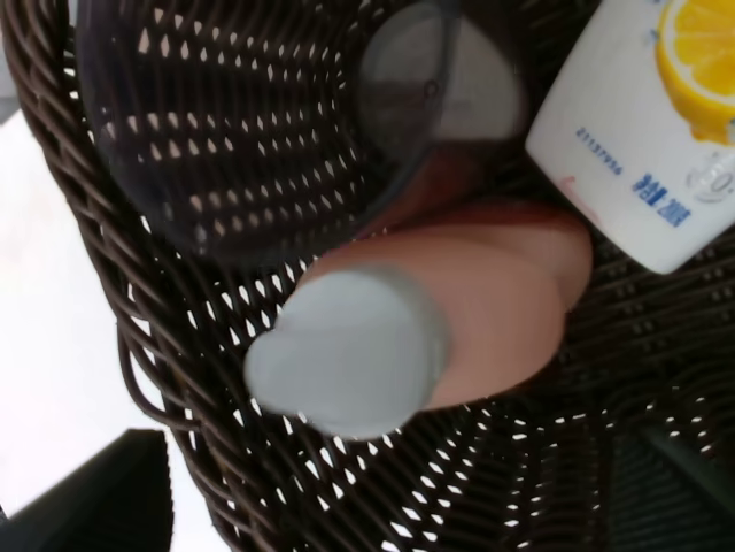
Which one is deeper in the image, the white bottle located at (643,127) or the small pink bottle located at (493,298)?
The white bottle.
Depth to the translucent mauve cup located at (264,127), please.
203 millimetres.
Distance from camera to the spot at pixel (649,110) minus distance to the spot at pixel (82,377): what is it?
-175 millimetres.
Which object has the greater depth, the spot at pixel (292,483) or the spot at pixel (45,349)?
The spot at pixel (45,349).
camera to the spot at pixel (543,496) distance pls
187 millimetres.
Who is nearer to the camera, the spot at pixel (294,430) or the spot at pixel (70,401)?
The spot at pixel (294,430).
